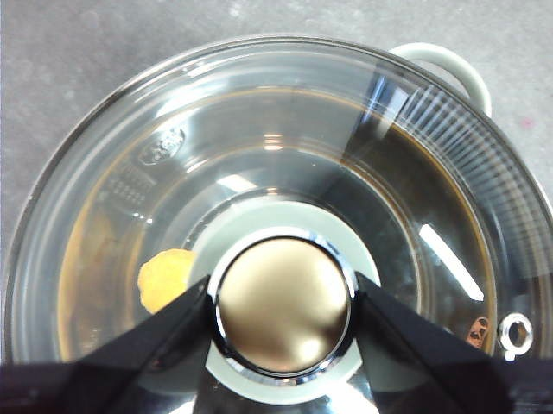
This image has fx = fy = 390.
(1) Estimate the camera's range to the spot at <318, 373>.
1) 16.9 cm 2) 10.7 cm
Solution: 2) 10.7 cm
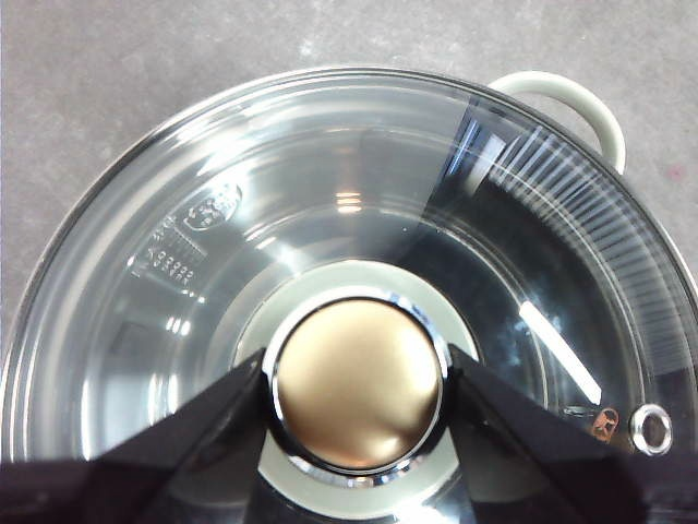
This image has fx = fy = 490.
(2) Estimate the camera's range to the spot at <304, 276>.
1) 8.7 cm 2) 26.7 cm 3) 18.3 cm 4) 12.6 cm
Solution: 4) 12.6 cm
